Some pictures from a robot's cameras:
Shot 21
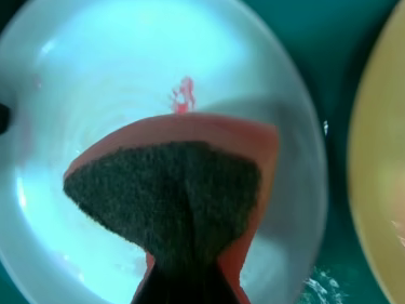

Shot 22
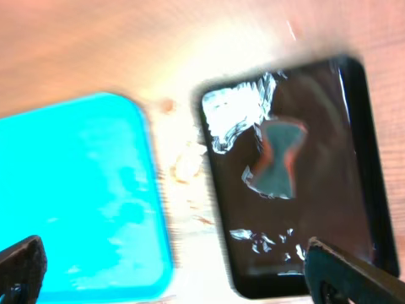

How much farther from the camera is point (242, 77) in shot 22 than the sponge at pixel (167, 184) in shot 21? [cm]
27.7 cm
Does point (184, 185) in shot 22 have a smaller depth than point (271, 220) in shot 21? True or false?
false
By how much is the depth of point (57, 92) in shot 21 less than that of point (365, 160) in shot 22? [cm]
15.9 cm
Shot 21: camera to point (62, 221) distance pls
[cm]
around 20.2 cm
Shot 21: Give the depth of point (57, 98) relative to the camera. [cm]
around 19.0 cm
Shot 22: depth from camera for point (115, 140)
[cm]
around 39.2 cm
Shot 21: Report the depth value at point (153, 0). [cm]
around 15.8 cm
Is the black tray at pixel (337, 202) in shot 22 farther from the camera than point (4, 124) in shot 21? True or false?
true
